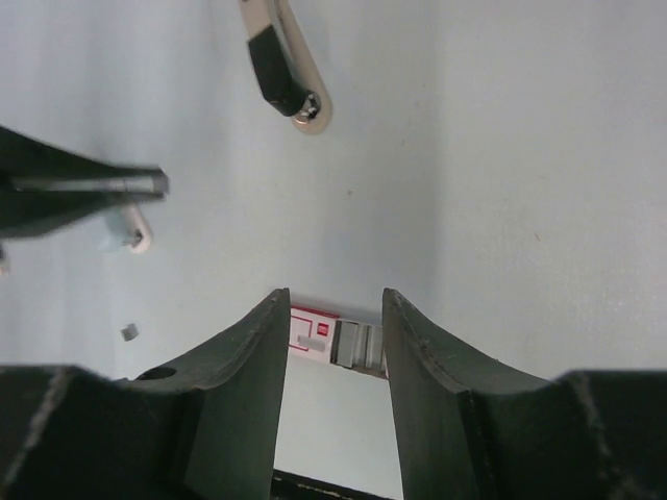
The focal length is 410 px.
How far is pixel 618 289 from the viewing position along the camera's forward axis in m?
0.26

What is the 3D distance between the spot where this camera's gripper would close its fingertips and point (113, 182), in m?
0.15

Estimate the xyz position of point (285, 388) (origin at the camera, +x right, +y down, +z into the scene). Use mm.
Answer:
(-48, 121, 365)

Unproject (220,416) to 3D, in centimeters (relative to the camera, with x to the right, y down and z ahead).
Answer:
(-1.9, 2.7, 6.6)

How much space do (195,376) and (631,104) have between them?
0.974ft

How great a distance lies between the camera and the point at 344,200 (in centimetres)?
33.6

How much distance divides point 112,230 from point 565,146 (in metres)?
0.40

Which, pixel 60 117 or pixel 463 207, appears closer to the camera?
pixel 463 207

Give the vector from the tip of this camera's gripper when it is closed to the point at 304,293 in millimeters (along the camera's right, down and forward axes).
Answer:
(-28, 18, 205)

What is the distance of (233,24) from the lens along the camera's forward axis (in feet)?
1.26

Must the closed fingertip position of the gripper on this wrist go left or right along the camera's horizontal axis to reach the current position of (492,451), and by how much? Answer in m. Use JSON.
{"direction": "right", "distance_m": 0.022}

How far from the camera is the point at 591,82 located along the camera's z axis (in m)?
0.26

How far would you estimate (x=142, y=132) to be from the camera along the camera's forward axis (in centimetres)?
43.5

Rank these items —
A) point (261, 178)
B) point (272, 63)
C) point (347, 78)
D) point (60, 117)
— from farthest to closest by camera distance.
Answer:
point (60, 117) → point (261, 178) → point (347, 78) → point (272, 63)

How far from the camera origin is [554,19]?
26.8 centimetres

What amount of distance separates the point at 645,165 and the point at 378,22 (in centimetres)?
21.6

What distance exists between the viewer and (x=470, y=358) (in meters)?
0.08

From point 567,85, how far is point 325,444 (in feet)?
1.08

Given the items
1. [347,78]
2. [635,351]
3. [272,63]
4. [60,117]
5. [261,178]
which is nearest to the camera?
[635,351]

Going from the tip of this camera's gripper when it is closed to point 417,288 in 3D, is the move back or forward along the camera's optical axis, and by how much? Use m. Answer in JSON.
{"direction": "forward", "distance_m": 0.163}

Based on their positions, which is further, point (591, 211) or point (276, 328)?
point (591, 211)

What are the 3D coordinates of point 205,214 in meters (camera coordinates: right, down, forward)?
(-0.130, -0.038, 0.399)

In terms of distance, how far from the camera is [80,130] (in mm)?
481

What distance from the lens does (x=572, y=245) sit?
266 millimetres

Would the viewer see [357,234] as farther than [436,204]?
Yes

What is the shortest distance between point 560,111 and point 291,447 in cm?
34.1

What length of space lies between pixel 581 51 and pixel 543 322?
180 mm
